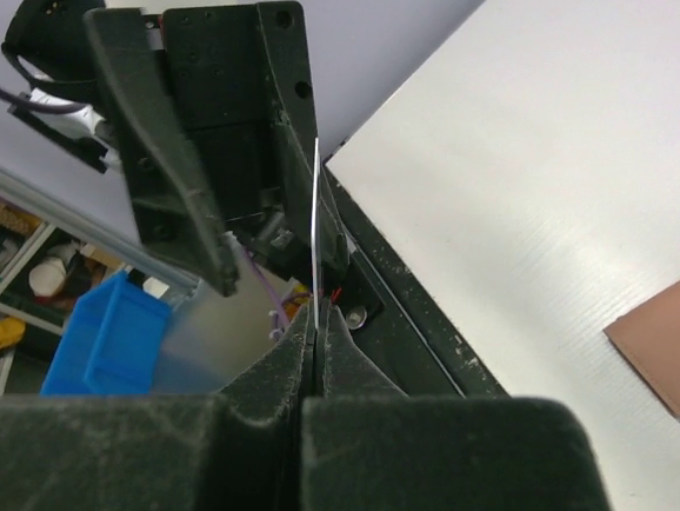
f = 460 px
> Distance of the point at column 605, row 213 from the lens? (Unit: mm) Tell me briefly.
Roughly 406 mm.
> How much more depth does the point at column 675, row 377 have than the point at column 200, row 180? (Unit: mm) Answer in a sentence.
The point at column 675, row 377 is farther by 138 mm.
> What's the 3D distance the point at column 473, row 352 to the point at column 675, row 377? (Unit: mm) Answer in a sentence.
The distance is about 160 mm.
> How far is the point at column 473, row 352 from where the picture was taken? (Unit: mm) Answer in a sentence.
It's 427 mm away.
